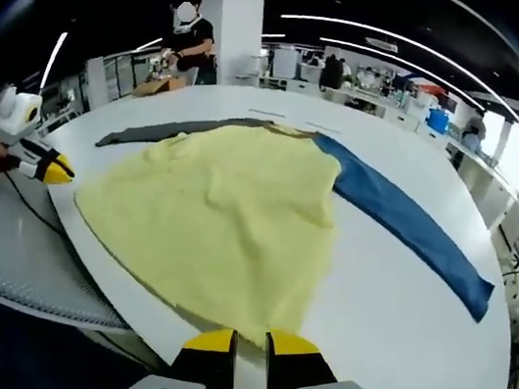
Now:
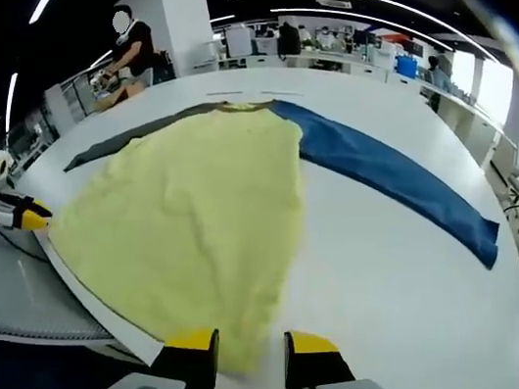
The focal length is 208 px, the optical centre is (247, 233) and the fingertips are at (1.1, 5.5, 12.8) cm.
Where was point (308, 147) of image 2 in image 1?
[342, 183]
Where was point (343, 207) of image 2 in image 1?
[364, 243]
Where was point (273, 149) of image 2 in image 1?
[313, 177]
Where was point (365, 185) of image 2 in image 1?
[384, 228]
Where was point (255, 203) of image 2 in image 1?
[292, 223]
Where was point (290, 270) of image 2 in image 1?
[316, 289]
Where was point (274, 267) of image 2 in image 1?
[303, 282]
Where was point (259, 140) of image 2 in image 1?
[301, 166]
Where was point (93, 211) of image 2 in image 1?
[129, 189]
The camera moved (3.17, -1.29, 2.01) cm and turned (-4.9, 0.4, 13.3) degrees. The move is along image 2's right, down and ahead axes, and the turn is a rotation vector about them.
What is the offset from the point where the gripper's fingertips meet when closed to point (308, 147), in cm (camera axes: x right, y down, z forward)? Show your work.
Same point in image 1: (342, 183)
Lens distortion: too large to triangulate
Depth ≈ 23.9 cm
Right of the camera ≈ 7.8 cm
Down from the camera ≈ -10.8 cm
Offset = (right, down, depth) - fingertips = (7.8, -10.8, 23.9) - (1.1, 5.5, 12.8) = (6.7, -16.3, 11.1) cm
Between the fingers? no
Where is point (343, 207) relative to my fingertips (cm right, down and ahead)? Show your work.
Same point in image 1: (364, 243)
Lens distortion: too large to triangulate
Depth ≈ 16.9 cm
Right of the camera ≈ 8.5 cm
Down from the camera ≈ -2.3 cm
Offset = (right, down, depth) - fingertips = (8.5, -2.3, 16.9) - (1.1, 5.5, 12.8) = (7.4, -7.8, 4.1) cm
Between the fingers? no
